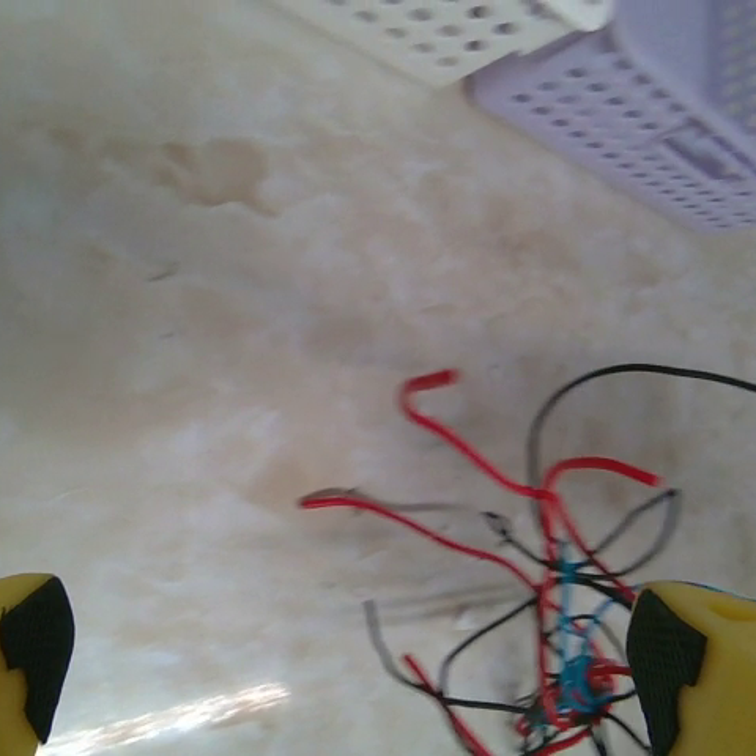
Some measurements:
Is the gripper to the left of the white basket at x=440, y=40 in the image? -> Yes.
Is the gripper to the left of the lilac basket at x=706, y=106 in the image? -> Yes.
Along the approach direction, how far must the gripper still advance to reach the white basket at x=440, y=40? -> 0.209 metres.
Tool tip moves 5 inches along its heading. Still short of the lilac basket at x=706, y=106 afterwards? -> Yes.
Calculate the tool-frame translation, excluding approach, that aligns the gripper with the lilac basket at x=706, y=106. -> Right by 0.156 metres; up by 0.063 metres.
